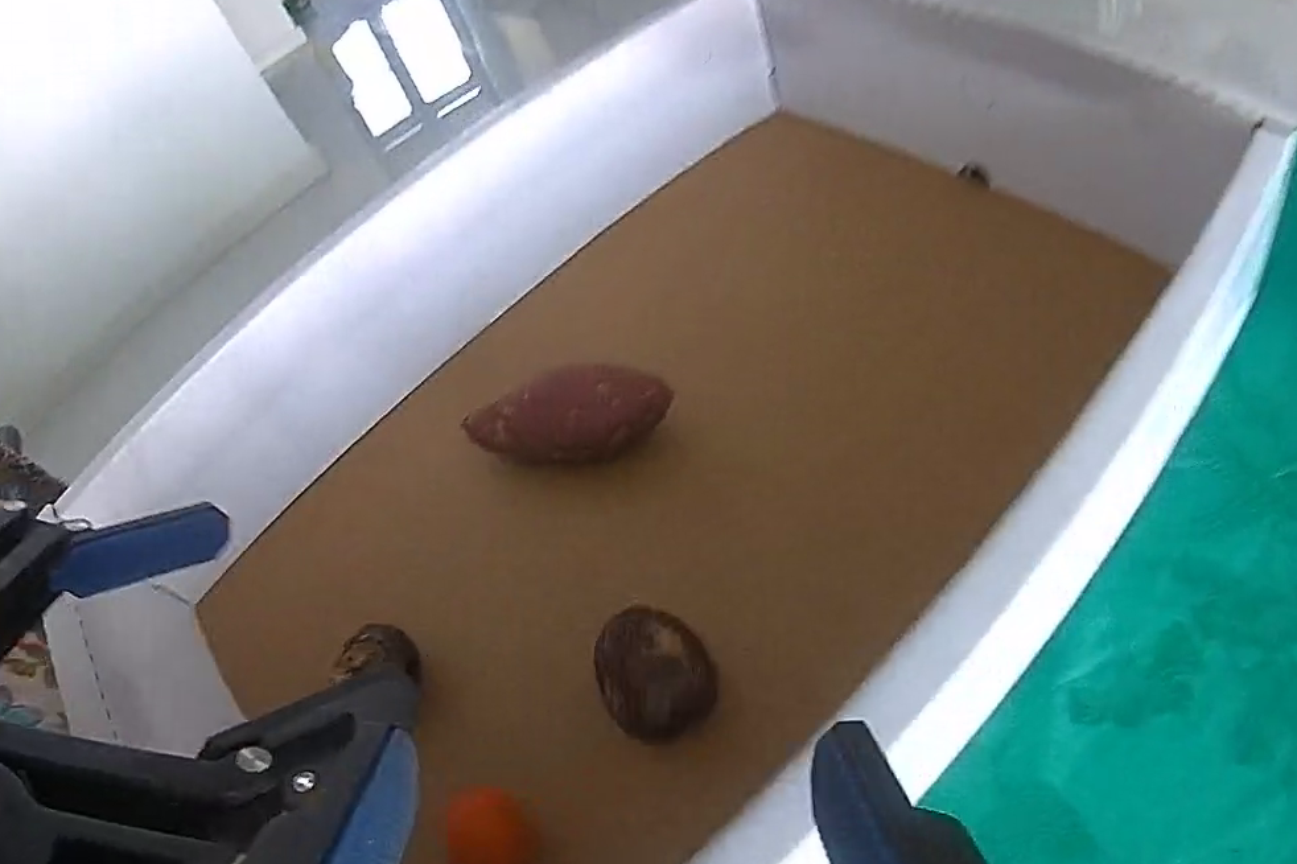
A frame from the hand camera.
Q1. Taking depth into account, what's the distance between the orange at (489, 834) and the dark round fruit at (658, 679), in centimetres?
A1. Roughly 7.3 cm in a straight line.

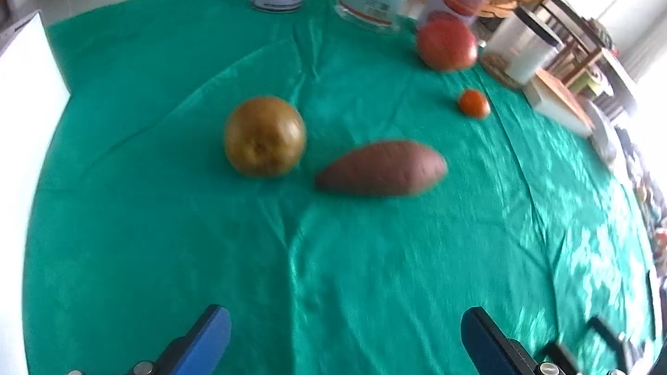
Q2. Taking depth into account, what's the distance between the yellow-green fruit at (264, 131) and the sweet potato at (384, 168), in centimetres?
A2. Roughly 7.2 cm in a straight line.

